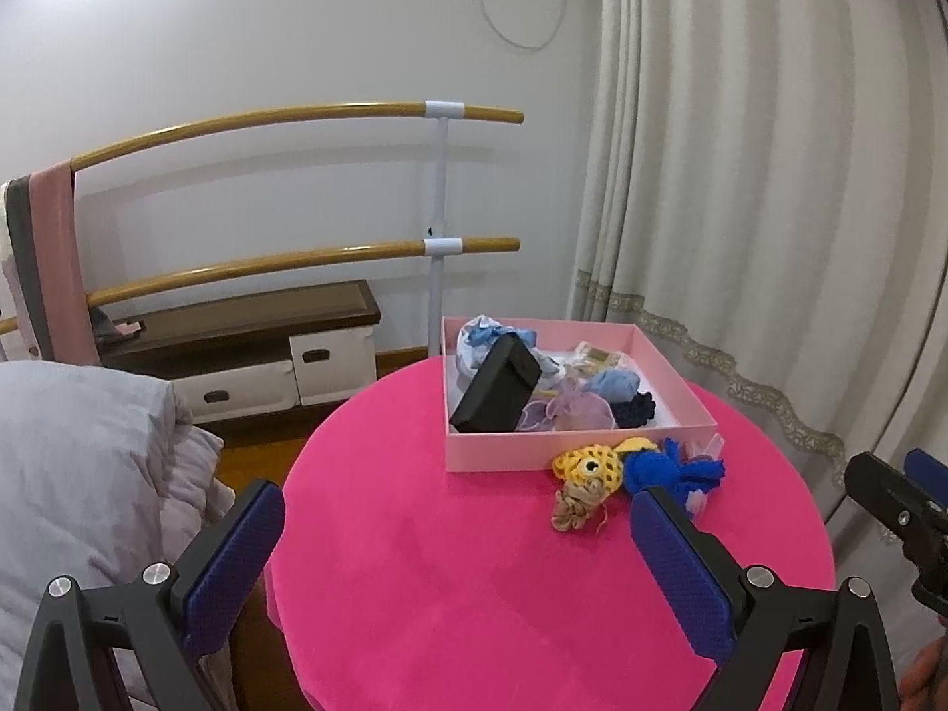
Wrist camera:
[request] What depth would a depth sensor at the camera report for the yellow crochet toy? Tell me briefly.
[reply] 369 mm or so.
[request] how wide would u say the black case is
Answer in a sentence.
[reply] It measures about 65 mm.
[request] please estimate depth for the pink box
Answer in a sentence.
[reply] The pink box sits about 445 mm away.
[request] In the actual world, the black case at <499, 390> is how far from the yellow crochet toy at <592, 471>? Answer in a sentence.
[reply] The distance is about 135 mm.
